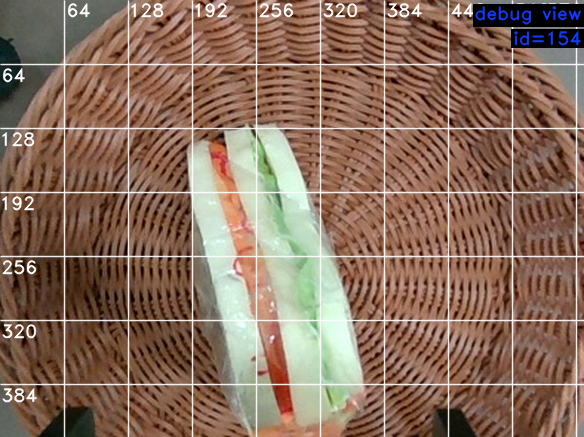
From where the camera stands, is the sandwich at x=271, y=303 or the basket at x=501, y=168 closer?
The sandwich.
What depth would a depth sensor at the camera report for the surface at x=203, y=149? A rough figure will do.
0.28 meters.
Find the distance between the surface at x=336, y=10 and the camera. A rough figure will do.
0.27 meters.
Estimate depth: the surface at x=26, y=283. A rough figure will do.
0.27 meters.
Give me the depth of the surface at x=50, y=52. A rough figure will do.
0.31 meters.
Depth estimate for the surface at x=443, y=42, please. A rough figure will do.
0.26 meters.
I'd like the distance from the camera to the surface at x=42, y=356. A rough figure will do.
0.28 meters.
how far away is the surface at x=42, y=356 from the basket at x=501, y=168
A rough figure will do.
0.24 meters.
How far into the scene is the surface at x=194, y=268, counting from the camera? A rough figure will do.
0.29 meters.
